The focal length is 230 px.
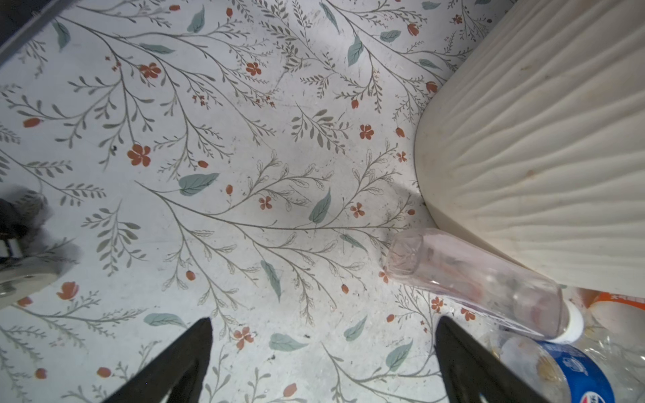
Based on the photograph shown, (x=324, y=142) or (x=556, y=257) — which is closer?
(x=556, y=257)

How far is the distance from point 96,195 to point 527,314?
13.33 inches

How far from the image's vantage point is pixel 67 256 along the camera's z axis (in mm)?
167

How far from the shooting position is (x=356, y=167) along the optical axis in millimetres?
229

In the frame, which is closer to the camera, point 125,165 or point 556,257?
point 556,257

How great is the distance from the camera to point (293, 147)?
0.719 ft

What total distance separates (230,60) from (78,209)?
0.173 meters

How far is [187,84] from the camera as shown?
20.9 centimetres

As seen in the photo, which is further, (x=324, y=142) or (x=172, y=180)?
(x=324, y=142)

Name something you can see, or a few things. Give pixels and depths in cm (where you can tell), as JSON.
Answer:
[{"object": "clear bottle", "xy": [471, 279]}, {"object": "bin", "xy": [523, 139], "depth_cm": 13.1}]

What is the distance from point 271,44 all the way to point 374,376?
12.32 inches

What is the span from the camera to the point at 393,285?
21.4cm

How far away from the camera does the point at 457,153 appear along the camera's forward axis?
0.181m

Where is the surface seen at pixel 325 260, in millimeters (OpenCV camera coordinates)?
(3, 50, 205)

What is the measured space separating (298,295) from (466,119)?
188 mm

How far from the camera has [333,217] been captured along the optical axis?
0.704 feet

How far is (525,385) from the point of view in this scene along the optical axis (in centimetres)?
6.2

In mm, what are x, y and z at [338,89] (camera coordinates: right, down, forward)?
(17, -112, 242)
